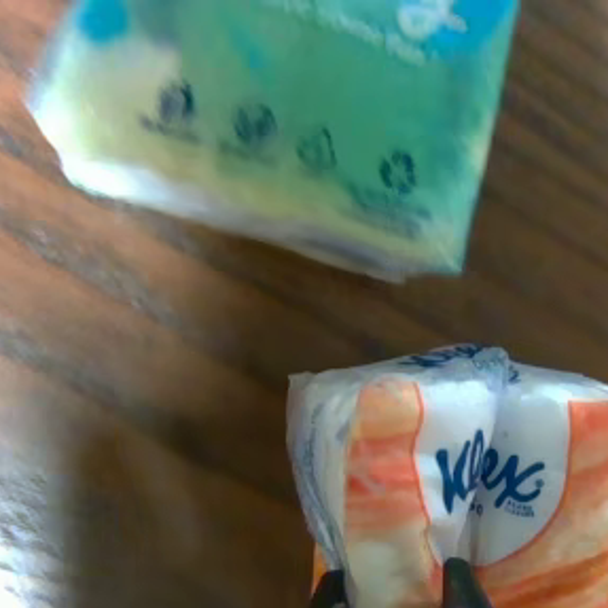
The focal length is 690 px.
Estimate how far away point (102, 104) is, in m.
0.070
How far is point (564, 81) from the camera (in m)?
0.119
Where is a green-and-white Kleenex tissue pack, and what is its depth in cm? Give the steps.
Position in the image: (274, 117)
Edge pixels: (49, 139), (490, 139)
Apparent span = 490 − 49 = 441 px
Actual span ≈ 5.0 cm
Distance = focal length × actual span ÷ apparent span = 690 × 5.0 ÷ 441 = 7.8 cm
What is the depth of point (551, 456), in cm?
8.9
